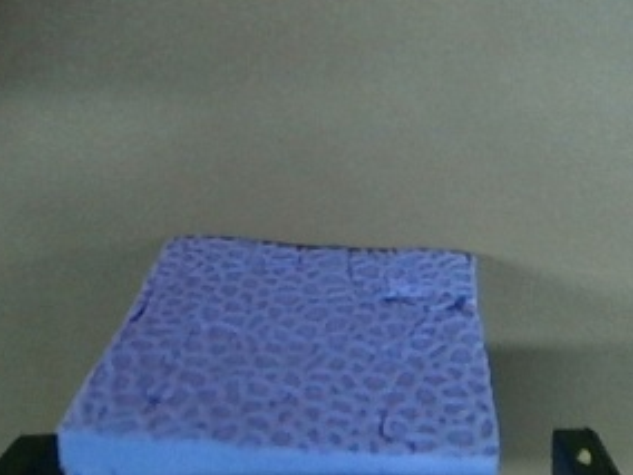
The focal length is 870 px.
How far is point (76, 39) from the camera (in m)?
0.158
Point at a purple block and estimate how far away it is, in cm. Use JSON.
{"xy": [279, 440], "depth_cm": 11.7}
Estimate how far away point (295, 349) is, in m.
0.137
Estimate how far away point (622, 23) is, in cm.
15.1
